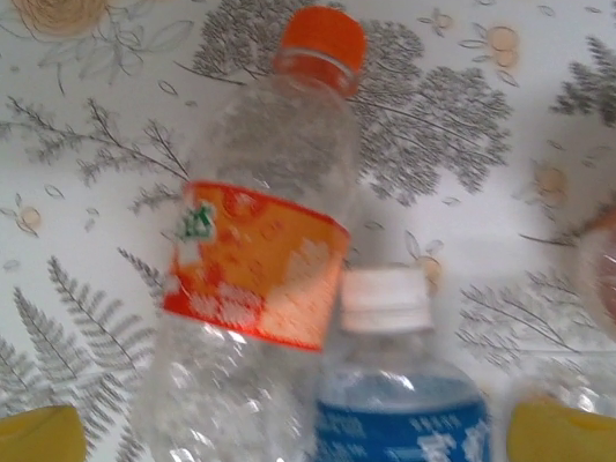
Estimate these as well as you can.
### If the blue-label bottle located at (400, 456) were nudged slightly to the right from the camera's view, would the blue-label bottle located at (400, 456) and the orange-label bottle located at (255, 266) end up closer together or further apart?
further apart

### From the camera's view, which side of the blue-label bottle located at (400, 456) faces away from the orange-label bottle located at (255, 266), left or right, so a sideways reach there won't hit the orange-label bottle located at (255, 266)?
right

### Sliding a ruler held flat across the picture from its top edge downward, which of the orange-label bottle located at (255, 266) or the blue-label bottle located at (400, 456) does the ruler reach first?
the orange-label bottle

